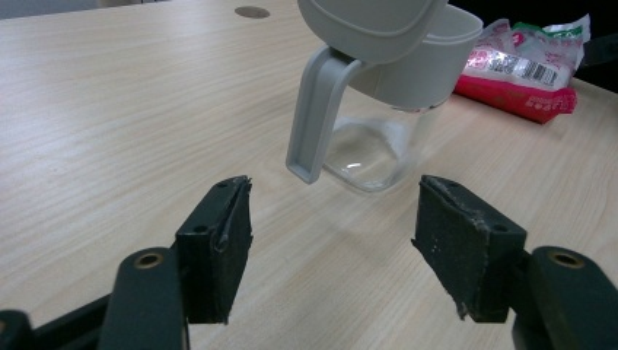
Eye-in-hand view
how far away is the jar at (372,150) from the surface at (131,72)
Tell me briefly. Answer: I get 8.9 in.
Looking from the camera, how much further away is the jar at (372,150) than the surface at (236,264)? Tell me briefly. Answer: It's 6.5 in deeper.
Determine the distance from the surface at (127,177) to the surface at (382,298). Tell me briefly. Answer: Just about 6.6 in.
